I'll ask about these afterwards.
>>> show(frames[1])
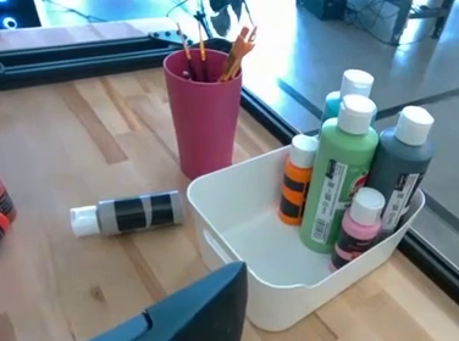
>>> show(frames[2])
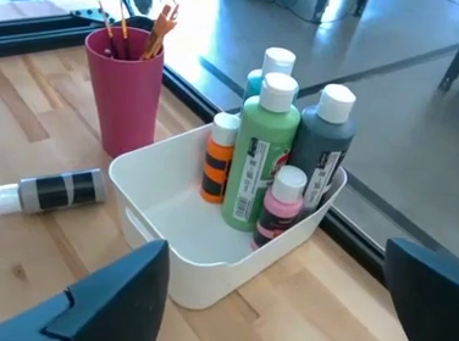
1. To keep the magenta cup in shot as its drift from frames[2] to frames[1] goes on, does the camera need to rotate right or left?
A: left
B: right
B
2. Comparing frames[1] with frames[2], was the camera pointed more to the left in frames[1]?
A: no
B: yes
B
